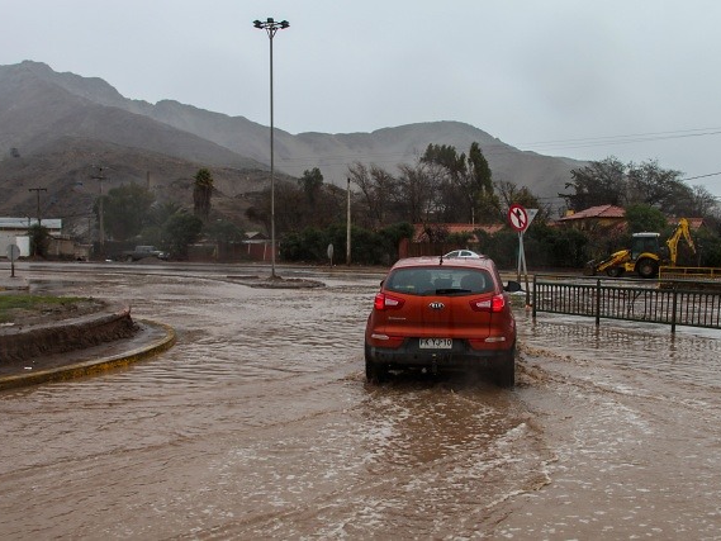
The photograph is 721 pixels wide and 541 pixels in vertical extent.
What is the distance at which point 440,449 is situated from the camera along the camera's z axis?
240 inches

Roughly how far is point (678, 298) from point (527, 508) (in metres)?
11.9

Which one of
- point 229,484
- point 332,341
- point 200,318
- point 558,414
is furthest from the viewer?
point 200,318

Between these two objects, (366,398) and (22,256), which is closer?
(366,398)

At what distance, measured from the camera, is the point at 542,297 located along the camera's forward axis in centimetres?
1843

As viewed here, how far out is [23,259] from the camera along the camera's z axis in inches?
2651

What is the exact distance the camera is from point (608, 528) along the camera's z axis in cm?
438

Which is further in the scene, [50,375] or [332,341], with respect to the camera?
[332,341]

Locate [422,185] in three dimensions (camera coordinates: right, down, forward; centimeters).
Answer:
(673, -919, 7891)

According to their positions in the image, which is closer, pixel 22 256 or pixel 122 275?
pixel 122 275

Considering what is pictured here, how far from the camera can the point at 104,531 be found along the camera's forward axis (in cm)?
436

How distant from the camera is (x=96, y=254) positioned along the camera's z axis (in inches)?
2952

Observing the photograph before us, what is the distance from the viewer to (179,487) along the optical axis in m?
5.13

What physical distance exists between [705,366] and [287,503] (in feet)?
26.2

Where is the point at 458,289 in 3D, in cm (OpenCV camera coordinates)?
(115, 22, 857)

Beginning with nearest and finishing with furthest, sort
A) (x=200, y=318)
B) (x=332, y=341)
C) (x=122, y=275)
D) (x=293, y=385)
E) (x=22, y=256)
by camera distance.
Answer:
(x=293, y=385), (x=332, y=341), (x=200, y=318), (x=122, y=275), (x=22, y=256)

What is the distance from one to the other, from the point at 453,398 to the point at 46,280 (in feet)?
90.0

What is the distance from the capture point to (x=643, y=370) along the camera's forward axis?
33.3 ft

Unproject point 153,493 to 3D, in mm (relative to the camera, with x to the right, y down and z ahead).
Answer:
(-1412, 1525, 5010)

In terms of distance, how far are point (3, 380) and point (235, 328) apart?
22.2 ft

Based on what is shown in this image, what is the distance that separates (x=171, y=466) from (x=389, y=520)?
6.51 feet

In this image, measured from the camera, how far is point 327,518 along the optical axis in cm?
453

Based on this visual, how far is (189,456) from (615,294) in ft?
41.2
